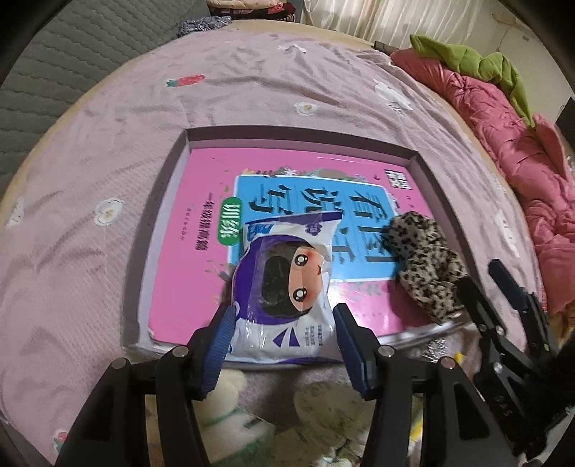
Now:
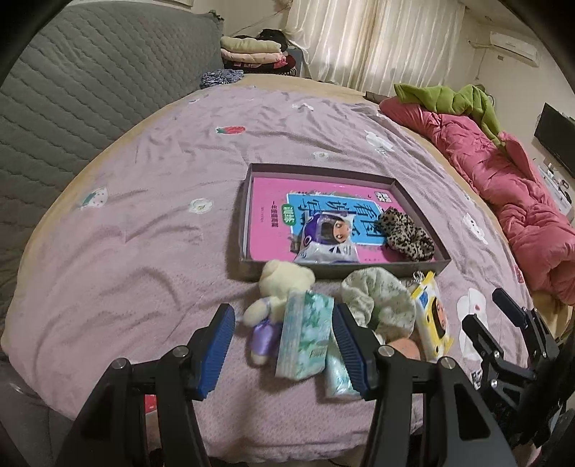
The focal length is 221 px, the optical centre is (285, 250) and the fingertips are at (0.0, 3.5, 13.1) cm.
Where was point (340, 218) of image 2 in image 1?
[306, 241]
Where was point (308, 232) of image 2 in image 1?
[240, 285]
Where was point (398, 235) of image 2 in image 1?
[421, 274]
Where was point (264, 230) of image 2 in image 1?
[182, 258]
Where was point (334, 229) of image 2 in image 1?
[291, 274]
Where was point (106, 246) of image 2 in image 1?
[21, 284]
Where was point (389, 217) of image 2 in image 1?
[410, 230]
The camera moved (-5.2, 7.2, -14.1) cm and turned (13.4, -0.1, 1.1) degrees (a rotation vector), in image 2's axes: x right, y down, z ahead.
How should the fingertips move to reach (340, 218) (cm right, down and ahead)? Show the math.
Same point in image 1: (306, 241)
Lens distortion: small
Without the rotation = (306, 241) rotated by (-13.4, 0.1, -1.1) degrees = (307, 293)
Parallax in y = 293 - 218 = 75 px
Pixels from centre = 293 - 250 = 43 px
Depth = (focal length * move down - pixels from centre * move ahead) / parallax = (221 * 7.2 - 43 * (-14.1)) / 75 = (1591.2 - (-606.3)) / 75 = 2197.5 / 75 = 29.3 cm
Right of the camera ~ 7.6 cm
Down from the camera ~ -4.4 cm
Offset = (right, down, depth) - fingertips = (7.6, -4.4, 29.3) - (0.0, 3.5, 13.1) = (7.6, -7.9, 16.2) cm
If I closed now, would that point be between the fingertips? no
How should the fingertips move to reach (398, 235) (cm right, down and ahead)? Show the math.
Same point in image 1: (421, 274)
Lens distortion: large, but it mostly cancels out here
Without the rotation = (421, 274) rotated by (-13.4, 0.1, -1.1) degrees = (430, 326)
Parallax in y = 326 - 235 = 91 px
Pixels from centre = 326 - 250 = 76 px
Depth = (focal length * move down - pixels from centre * move ahead) / parallax = (221 * 7.2 - 76 * (-14.1)) / 91 = (1591.2 - (-1071.6)) / 91 = 2662.8 / 91 = 29.3 cm
Right of the camera ~ 16.7 cm
Down from the camera ~ -2.2 cm
Offset = (right, down, depth) - fingertips = (16.7, -2.2, 29.3) - (0.0, 3.5, 13.1) = (16.7, -5.7, 16.2) cm
If I closed now, would that point be between the fingertips? no
